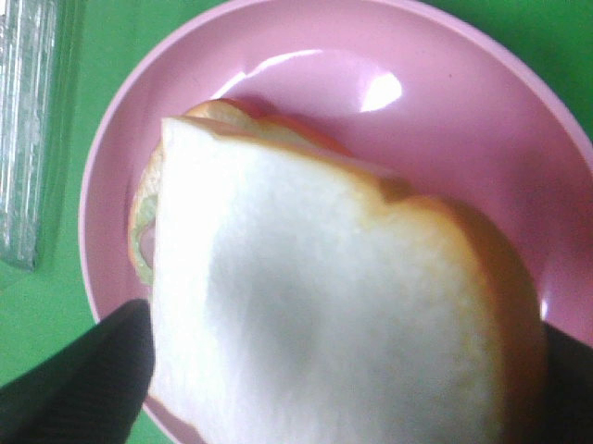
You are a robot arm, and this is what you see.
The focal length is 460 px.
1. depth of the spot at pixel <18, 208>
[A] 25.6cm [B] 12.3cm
A
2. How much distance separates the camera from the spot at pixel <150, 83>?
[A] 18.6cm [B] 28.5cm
A
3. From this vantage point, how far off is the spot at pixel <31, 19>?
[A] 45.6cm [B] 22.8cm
B
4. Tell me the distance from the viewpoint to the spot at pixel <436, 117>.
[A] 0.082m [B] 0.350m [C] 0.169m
C
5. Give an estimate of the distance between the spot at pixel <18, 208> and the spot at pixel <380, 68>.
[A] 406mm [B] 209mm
B
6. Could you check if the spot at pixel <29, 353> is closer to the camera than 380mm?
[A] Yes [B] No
A
